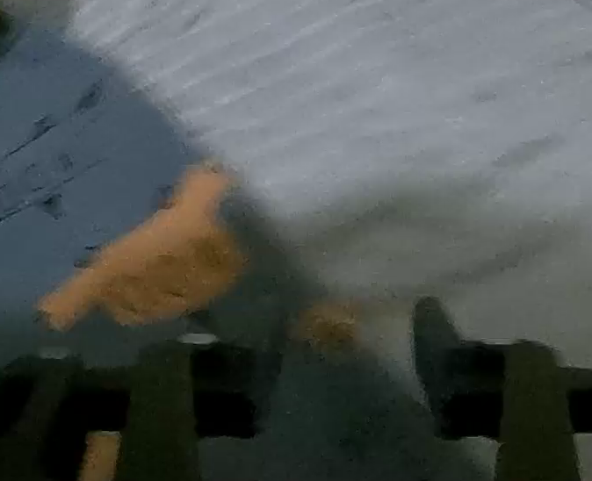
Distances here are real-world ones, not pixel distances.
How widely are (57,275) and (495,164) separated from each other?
0.169 m

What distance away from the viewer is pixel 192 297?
0.709 ft

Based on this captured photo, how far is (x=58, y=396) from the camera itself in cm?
7.7

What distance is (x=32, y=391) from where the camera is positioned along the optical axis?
0.267 ft

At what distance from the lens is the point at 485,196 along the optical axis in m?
0.227

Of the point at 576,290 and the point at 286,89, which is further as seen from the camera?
the point at 286,89

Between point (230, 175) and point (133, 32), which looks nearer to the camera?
point (230, 175)

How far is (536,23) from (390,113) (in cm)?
9.3

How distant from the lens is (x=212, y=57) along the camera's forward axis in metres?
0.310

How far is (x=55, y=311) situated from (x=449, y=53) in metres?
0.198

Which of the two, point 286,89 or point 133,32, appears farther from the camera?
point 133,32

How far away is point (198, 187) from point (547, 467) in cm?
20.7

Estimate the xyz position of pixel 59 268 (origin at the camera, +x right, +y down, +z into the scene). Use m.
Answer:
(-0.090, 0.012, 0.238)

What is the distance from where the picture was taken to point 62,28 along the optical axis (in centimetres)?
35.5

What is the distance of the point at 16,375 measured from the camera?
0.083 metres

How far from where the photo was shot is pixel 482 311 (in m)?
0.200

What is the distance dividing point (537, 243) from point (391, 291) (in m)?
0.052

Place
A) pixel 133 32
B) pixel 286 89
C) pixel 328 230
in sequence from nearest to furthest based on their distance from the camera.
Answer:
pixel 328 230
pixel 286 89
pixel 133 32

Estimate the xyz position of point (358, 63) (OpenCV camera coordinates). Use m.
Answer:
(0.028, -0.080, 0.287)

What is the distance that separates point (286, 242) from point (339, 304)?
0.109ft

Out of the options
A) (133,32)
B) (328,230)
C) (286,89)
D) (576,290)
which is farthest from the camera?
(133,32)

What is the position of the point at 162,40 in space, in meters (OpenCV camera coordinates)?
(-0.072, -0.103, 0.327)

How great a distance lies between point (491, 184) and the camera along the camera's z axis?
0.752ft
